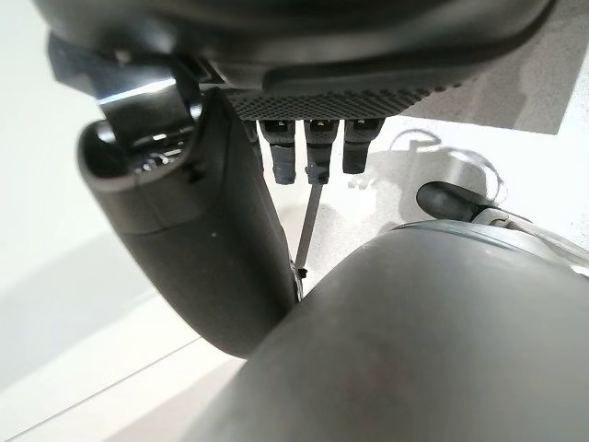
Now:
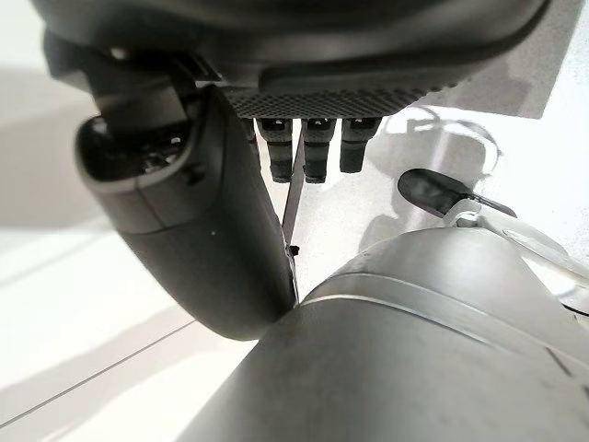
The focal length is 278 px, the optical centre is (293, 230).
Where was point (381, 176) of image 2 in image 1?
[398, 189]
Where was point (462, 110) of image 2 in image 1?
[479, 126]
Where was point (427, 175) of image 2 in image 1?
[445, 187]
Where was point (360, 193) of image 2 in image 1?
[376, 206]
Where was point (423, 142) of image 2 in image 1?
[440, 156]
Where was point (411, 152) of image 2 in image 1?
[429, 166]
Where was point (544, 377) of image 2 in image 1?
out of view
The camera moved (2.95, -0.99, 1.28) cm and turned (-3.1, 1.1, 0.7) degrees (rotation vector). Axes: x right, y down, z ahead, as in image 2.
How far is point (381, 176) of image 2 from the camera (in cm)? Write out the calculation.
Same point in image 1: (398, 189)
Lens distortion: small
Corrected for the turn = (398, 189) rotated by (3.1, -1.1, -0.7) degrees = (392, 173)
Parallax in x = 392 − 381 = 11 px
Pixels from centre = 392 − 293 = 99 px
Depth = (focal length × move right − pixels from centre × move ahead) / parallax = (278 × 2.95 − 99 × 1.28) / 11 = (820.1 − 126.72) / 11 = 693.38 / 11 = 63.0 cm
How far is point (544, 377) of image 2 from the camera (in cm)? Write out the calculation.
Same point in image 1: out of view, so can't triangulate
Depth by eye ≈ 6.4 cm
